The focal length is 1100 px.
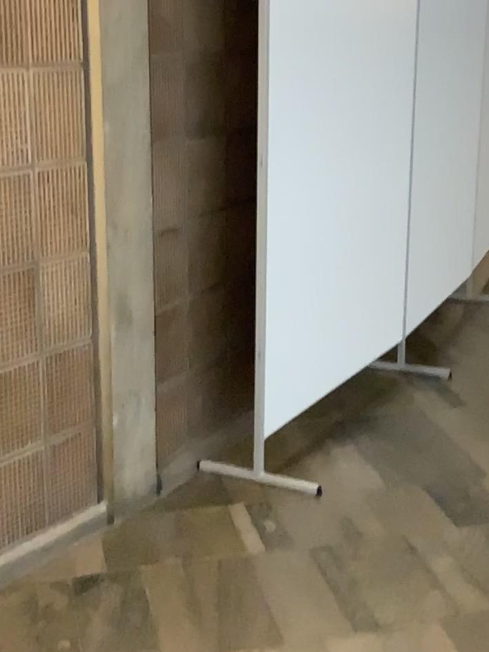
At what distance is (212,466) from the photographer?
3.66 meters

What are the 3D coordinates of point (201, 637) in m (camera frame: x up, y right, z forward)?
(-0.75, -0.10, 2.73)

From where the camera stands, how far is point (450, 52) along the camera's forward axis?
181 inches

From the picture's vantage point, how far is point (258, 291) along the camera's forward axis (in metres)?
3.48

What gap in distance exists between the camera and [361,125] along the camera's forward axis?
12.9ft

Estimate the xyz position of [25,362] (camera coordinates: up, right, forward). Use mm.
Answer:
(-95, -570, 2955)

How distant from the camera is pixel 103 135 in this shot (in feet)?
9.80

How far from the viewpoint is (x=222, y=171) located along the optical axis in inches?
141

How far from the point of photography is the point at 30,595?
2.94 meters

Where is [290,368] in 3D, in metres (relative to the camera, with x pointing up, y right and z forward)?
(-0.14, 0.15, 3.65)

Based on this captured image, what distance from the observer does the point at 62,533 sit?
3177 mm

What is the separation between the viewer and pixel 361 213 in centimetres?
407

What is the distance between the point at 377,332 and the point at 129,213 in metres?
1.61
